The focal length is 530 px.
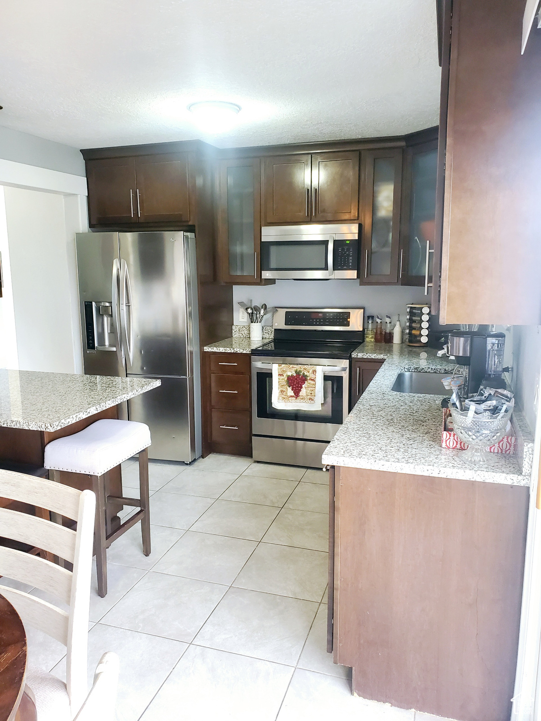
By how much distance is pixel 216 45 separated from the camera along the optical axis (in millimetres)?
2133

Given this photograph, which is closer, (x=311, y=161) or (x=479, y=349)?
(x=479, y=349)

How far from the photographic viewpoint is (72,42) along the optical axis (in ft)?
6.92

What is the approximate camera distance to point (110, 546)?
268cm

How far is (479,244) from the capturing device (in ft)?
4.93

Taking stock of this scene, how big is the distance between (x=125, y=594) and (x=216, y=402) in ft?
6.09

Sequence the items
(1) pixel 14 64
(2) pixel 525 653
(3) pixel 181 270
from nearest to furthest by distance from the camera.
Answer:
1. (2) pixel 525 653
2. (1) pixel 14 64
3. (3) pixel 181 270

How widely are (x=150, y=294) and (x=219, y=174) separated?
3.58 ft

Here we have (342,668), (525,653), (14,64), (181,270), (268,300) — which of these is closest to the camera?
(525,653)

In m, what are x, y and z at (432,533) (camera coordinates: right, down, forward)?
(0.51, 0.54, 1.64)

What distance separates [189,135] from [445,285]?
8.69 feet

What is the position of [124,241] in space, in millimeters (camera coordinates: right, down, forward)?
(-1050, -855, 3779)

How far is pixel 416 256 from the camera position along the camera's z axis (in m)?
3.66

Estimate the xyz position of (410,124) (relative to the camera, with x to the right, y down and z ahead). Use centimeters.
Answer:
(88, -149, 333)

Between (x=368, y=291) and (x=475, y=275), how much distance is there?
2706 mm

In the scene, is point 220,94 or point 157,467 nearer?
point 220,94

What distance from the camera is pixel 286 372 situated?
3.76 m

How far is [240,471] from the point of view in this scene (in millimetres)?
3857

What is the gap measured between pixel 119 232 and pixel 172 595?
257 cm

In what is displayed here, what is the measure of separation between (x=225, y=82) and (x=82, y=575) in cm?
231

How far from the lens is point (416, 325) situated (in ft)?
12.8

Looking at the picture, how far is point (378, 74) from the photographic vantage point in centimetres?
248

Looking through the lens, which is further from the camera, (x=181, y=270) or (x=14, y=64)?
(x=181, y=270)
